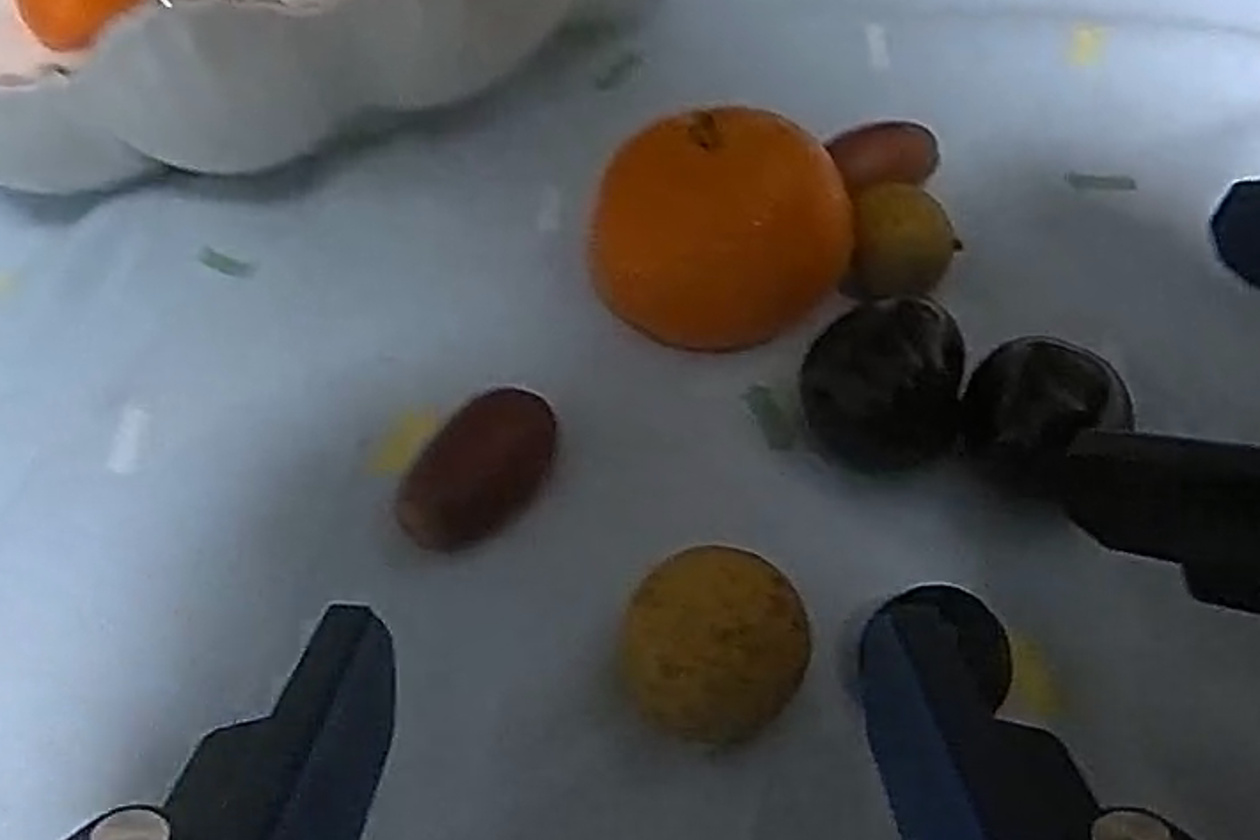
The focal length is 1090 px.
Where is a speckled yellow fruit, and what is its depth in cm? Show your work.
Pixel: (717, 645)
Edges: (690, 742), (738, 548)
Span in the image = √((738 - 690)² + (742 - 548)²) = 200 px
Physical span ≈ 2.7 cm
Distance from the camera = focal length × physical span / span in the image = 1090 × 2.7 / 200 = 14.7 cm
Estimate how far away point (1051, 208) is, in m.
0.214
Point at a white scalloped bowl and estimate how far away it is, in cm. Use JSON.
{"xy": [359, 82], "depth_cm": 20.4}
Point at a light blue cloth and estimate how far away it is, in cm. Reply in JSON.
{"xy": [109, 388], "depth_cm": 19.9}
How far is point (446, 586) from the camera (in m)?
0.167
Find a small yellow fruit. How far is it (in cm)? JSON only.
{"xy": [900, 238], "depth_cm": 19.3}
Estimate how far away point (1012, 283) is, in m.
0.200
